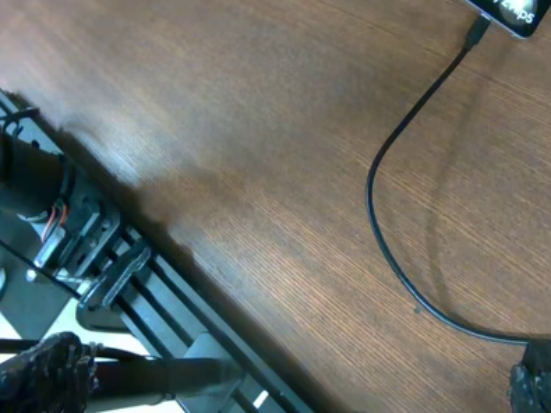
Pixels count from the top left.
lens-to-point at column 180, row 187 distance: 16.2 in
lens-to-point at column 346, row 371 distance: 12.0 in
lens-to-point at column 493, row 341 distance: 10.7 in
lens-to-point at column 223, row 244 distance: 14.8 in
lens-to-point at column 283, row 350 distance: 12.9 in
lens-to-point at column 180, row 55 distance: 18.1 in
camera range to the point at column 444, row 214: 12.0 in
